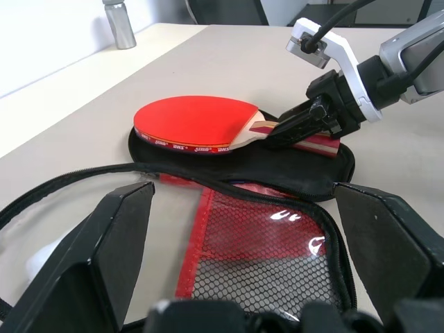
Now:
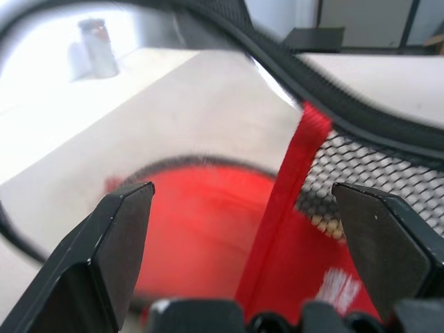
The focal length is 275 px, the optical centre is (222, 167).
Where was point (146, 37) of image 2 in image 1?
[161, 13]
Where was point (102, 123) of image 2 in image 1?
[123, 84]
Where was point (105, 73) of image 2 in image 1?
[125, 44]
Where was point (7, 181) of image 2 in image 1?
[54, 123]
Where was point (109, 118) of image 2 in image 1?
[129, 80]
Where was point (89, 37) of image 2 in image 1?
[111, 12]
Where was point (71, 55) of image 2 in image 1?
[96, 29]
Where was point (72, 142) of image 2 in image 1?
[100, 98]
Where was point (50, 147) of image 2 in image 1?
[83, 101]
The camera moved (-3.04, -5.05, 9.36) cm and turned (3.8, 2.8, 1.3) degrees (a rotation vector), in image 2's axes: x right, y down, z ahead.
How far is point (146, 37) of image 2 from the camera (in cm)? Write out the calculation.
Match in image 1: (161, 13)
Lens distortion: small
Corrected for the turn = (161, 13) rotated by (-3.8, -2.8, -1.3) degrees = (146, 36)
Disparity in y = 36 - 37 = -1 px, too small to triangulate
Depth by eye ≈ 74.2 cm
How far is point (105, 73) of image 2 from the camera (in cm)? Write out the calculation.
Match in image 1: (125, 44)
Lens distortion: small
Corrected for the turn = (125, 44) rotated by (-3.8, -2.8, -1.3) degrees = (110, 66)
Disparity in y = 66 - 73 = -7 px, too small to triangulate
Depth by eye ≈ 56.8 cm
